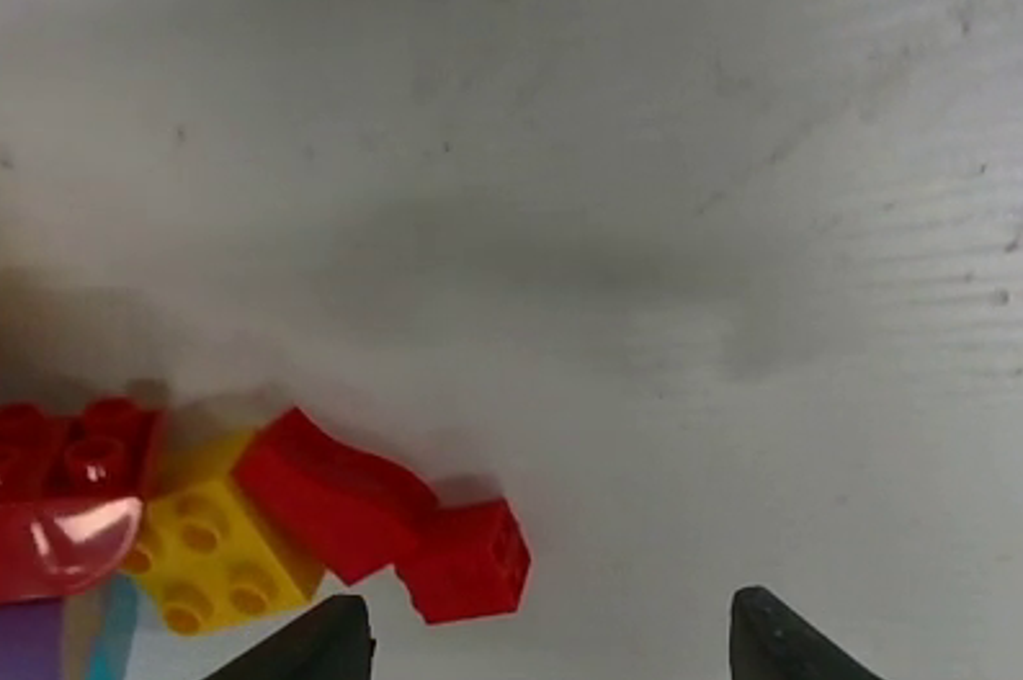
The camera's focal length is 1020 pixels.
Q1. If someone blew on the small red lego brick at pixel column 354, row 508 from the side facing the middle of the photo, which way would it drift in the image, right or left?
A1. Left

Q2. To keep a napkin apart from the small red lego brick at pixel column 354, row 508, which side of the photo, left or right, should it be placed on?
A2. Right

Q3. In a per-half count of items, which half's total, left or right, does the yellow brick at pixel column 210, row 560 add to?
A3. Left

